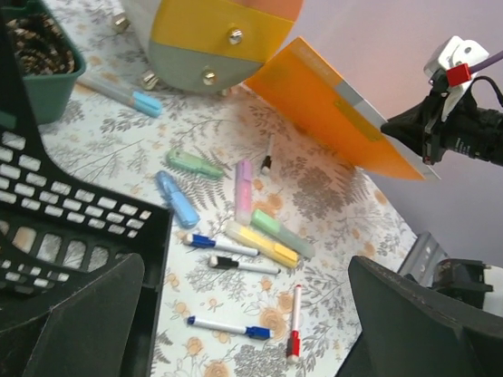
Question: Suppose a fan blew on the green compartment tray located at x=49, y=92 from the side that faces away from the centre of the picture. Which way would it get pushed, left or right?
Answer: right

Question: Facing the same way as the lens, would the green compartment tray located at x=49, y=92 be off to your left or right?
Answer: left

